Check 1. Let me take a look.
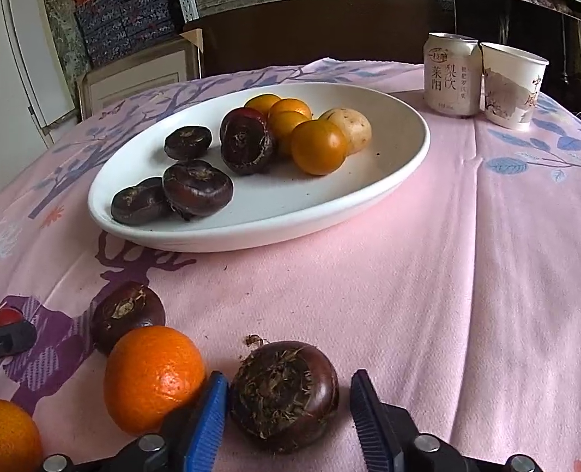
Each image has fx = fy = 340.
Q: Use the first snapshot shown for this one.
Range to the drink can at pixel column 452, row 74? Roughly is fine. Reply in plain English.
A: 29 centimeters or so.
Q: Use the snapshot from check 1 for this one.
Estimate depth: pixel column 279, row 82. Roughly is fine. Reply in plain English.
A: It's 46 centimeters away.
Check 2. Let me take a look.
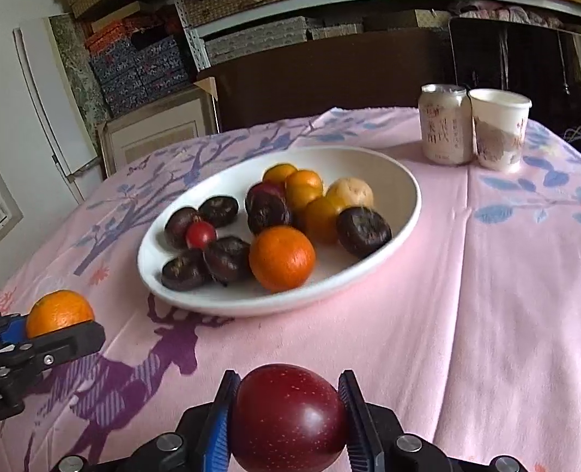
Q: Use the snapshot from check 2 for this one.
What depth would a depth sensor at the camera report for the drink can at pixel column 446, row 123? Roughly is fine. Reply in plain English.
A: Roughly 33 centimeters from the viewpoint.
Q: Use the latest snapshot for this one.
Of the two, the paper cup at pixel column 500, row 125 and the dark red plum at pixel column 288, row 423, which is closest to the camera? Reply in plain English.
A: The dark red plum, it seems.
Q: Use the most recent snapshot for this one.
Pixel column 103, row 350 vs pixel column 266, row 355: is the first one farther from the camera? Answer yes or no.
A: yes
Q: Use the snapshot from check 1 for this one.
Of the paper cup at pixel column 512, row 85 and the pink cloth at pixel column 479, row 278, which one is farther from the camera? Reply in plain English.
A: Farther: the paper cup
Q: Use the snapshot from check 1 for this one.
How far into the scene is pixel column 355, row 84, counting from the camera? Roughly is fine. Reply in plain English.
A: Roughly 42 centimeters.
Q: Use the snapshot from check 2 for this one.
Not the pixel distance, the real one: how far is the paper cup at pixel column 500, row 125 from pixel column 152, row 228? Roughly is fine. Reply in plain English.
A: 38 centimeters or so.
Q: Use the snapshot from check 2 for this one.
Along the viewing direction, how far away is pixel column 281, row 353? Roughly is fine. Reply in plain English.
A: The camera is 20 centimeters from pixel column 281, row 353.
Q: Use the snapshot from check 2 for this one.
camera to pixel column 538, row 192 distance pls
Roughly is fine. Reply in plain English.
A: Looks like 27 centimeters.
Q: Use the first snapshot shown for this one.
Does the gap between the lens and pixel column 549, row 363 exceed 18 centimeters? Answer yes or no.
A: no
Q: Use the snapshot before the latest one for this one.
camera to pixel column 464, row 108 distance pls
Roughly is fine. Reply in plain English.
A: 31 centimeters or so.
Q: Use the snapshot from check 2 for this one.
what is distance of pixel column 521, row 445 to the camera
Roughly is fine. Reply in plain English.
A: It's roughly 11 centimeters from the lens.
